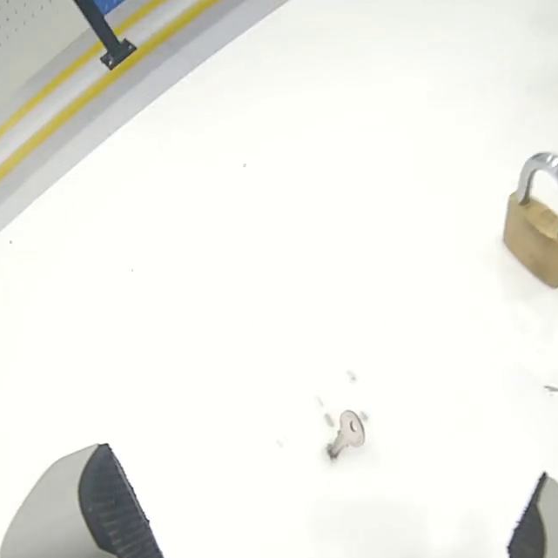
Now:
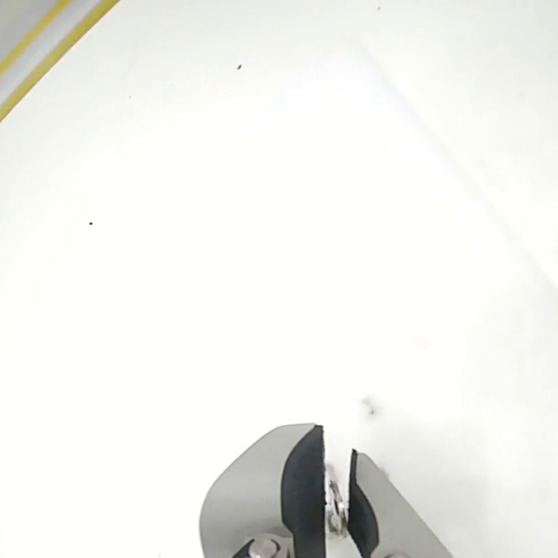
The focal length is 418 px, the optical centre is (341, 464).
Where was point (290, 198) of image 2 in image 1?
[288, 252]
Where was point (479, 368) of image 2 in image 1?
[420, 348]
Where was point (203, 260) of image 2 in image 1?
[226, 293]
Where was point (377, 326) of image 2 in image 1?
[353, 328]
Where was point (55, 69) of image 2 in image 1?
[91, 158]
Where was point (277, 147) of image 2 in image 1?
[276, 219]
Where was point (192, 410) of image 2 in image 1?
[223, 392]
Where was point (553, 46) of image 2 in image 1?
[453, 156]
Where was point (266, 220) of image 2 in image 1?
[272, 266]
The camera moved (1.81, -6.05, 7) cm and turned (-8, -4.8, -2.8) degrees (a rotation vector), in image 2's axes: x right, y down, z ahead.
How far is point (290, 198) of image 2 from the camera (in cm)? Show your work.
Same point in image 1: (288, 252)
Lens distortion: small
Corrected for the turn = (288, 252) rotated by (8, 4.8, 2.8) degrees = (333, 172)
Shift in x = 333 - 290 = 43 px
Pixels from centre = 333 - 341 = -8 px
Depth = (focal length × move right - pixels from centre × move ahead) / shift = (418 × 1.81 - (-8) × 7) / 43 = (756.58 - (-56)) / 43 = 812.58 / 43 = 18.9 cm
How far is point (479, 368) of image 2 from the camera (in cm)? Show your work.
Same point in image 1: (420, 348)
Lens distortion: small
Corrected for the turn = (420, 348) rotated by (8, 4.8, 2.8) degrees = (470, 284)
Shift in y = 284 - 368 = -84 px
Pixels from centre = 284 - 464 = -180 px
Depth = (focal length × move down - pixels from centre × move ahead) / shift = (418 × (-6.05) - (-180) × 7) / (-84) = (-2528.9 - (-1260)) / (-84) = -1268.9 / (-84) = 15.1 cm
